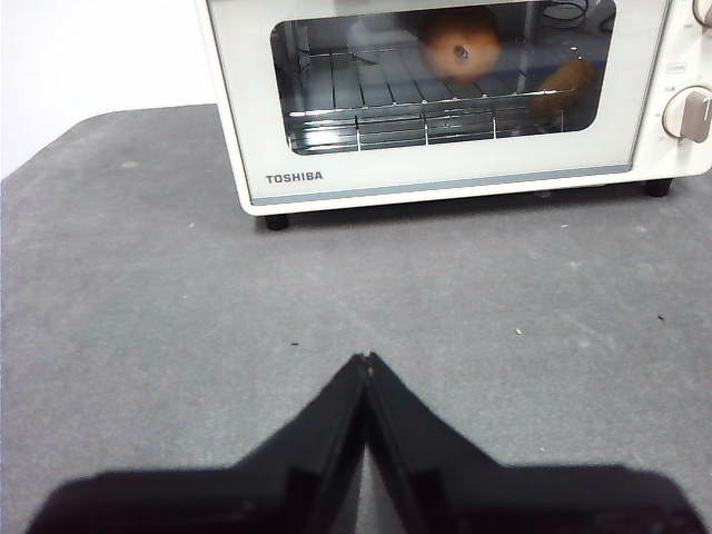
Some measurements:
Input: How far forward until the jaws are level with the cream-white oven at x=473, y=63?
Output: ~10.2 inches.
Input: If I want the fingers aimed exactly at the cream-white oven at x=473, y=63, how do I shift them without going forward?
Output: Right: 2.8 inches, up: 3.1 inches.
